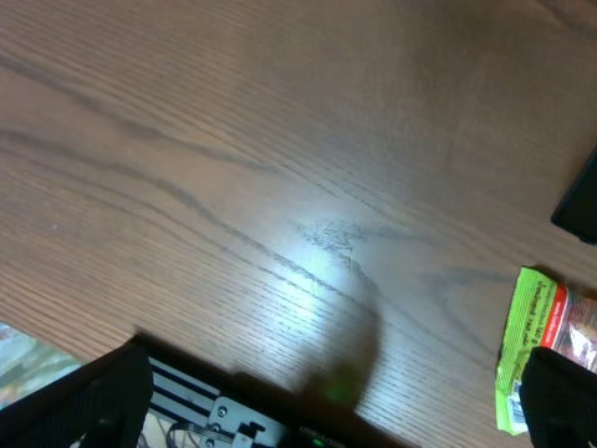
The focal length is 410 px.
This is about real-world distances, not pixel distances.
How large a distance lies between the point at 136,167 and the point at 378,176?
218mm

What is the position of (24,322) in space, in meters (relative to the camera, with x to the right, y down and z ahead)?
(-0.285, 0.103, 0.443)

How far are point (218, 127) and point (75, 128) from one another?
139 millimetres

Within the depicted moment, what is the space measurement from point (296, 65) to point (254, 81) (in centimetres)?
3.8

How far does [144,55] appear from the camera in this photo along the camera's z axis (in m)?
0.35

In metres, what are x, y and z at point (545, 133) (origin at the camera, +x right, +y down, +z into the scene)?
(0.187, -0.068, 0.290)

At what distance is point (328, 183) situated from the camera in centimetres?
33.7

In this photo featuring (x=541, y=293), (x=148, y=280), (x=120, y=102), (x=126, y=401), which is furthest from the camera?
(x=148, y=280)

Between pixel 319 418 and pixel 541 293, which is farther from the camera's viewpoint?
pixel 319 418

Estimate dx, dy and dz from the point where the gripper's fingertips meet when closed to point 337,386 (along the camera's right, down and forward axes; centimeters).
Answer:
(3.0, 11.6, 27.6)

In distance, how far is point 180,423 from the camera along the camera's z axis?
0.40 metres

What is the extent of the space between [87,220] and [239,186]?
158 mm

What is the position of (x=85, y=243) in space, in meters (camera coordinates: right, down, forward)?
(-0.204, 0.019, 0.405)

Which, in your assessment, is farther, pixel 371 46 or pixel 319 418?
pixel 319 418

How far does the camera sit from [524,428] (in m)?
0.31

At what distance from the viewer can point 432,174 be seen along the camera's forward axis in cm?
31.5

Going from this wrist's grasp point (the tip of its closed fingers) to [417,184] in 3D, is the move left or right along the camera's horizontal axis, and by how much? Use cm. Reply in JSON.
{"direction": "right", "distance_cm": 8.9}

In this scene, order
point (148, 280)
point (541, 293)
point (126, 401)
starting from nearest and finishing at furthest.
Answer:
1. point (126, 401)
2. point (541, 293)
3. point (148, 280)

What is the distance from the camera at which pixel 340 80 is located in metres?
0.32

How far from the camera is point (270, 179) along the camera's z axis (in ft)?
1.14

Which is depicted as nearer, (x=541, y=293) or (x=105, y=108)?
(x=541, y=293)

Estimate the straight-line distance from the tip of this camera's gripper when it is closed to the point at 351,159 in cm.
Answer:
25.2

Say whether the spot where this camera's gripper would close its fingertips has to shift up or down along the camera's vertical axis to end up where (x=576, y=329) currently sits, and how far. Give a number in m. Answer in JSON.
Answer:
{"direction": "down", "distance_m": 0.045}

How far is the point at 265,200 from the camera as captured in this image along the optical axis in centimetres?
35.3

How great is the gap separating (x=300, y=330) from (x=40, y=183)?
0.28 meters

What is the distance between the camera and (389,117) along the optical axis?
0.32 metres

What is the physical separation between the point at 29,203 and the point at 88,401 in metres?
0.41
